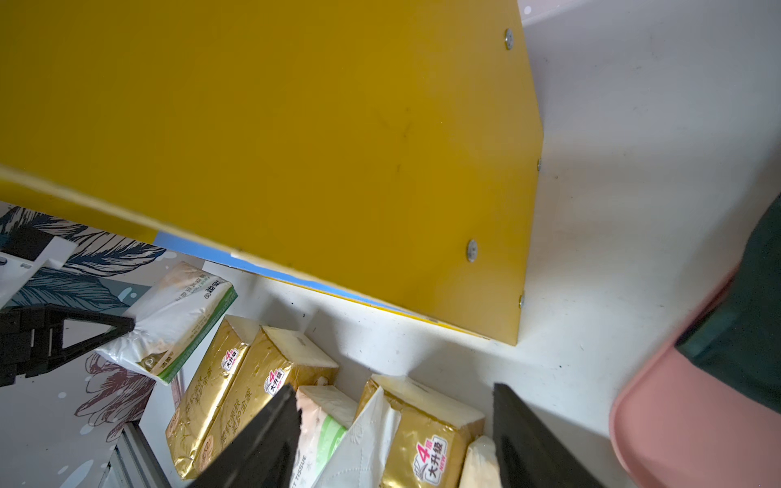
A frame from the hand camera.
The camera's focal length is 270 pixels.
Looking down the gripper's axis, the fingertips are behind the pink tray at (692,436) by 3.6 cm.
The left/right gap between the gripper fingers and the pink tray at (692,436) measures 18.0 cm to the right.
